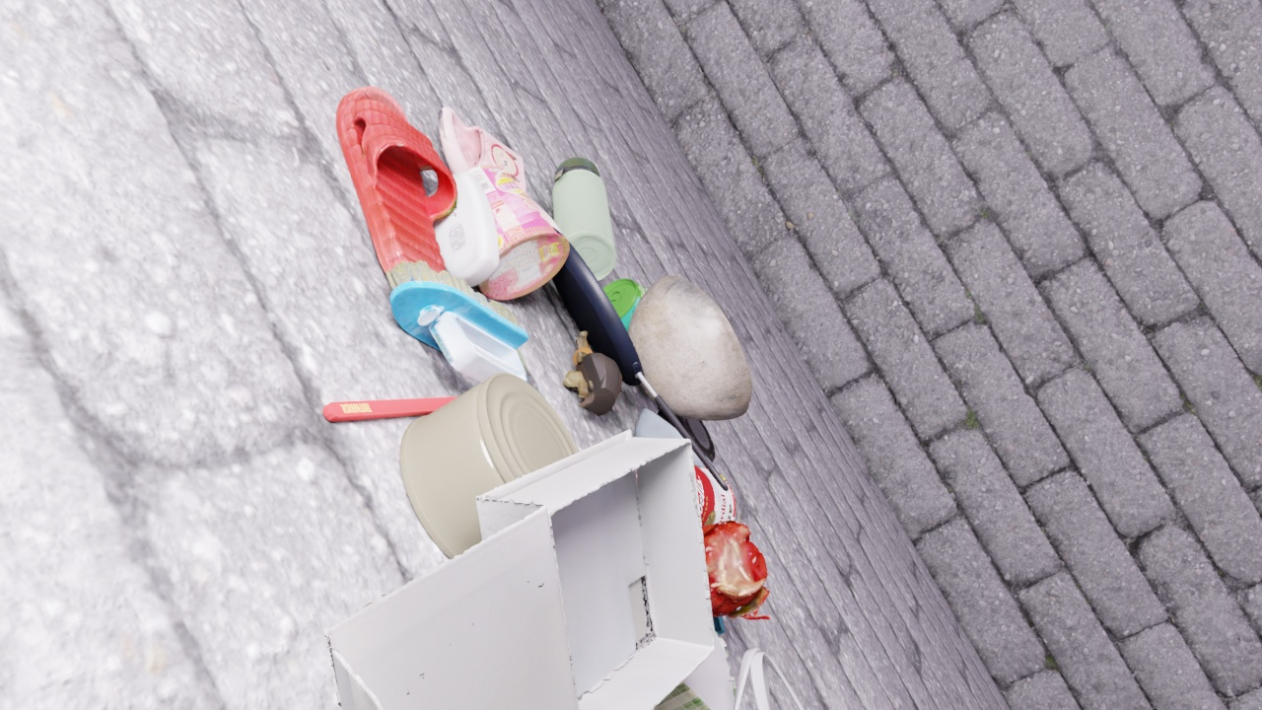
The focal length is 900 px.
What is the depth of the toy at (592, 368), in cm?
95.0
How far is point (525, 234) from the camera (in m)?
0.849
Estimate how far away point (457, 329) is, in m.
0.697
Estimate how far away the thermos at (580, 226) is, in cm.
120.8
